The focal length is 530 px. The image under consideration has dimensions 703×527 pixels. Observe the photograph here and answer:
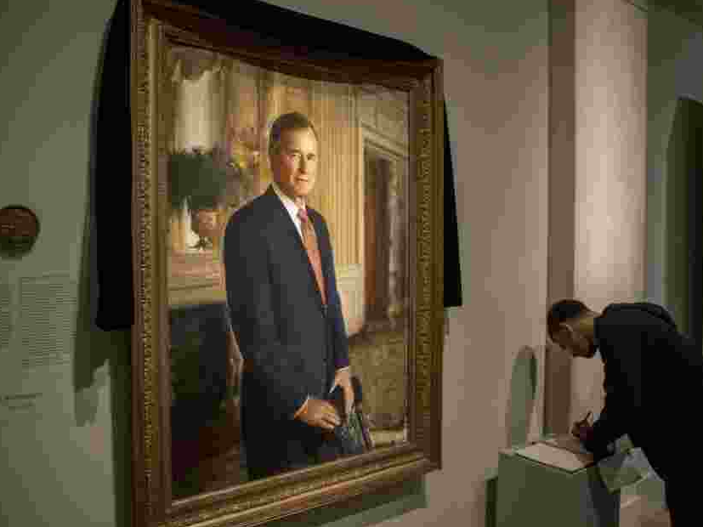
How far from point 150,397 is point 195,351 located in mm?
205

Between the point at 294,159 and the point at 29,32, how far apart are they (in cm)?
90

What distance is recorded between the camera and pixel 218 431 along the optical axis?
5.99ft

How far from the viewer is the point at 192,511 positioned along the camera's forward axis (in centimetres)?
175

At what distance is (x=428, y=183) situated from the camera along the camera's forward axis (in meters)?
2.36

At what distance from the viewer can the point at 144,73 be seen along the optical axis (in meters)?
1.62

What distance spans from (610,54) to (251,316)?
8.67ft

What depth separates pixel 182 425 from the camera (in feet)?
5.71

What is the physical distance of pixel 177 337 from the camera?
67.8 inches

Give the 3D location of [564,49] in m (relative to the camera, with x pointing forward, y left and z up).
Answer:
(2.94, -1.18, 1.18)

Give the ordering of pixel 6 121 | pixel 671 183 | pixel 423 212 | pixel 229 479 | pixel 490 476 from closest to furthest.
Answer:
pixel 6 121 → pixel 229 479 → pixel 423 212 → pixel 490 476 → pixel 671 183

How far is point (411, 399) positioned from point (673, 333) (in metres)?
1.17

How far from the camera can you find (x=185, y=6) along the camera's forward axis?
167 centimetres

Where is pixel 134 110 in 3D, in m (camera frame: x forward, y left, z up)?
(1.60, 0.66, 0.46)

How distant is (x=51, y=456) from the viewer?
5.13 ft

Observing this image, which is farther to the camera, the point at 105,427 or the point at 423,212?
the point at 423,212

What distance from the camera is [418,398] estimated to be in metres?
2.36

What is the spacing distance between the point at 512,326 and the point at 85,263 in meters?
2.12

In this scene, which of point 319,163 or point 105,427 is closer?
point 105,427

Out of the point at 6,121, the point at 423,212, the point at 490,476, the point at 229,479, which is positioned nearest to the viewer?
the point at 6,121

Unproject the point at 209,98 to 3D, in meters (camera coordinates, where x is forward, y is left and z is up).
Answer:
(1.79, 0.48, 0.56)

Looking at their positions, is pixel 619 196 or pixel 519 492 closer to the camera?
pixel 519 492

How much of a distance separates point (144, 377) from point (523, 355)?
2055 mm
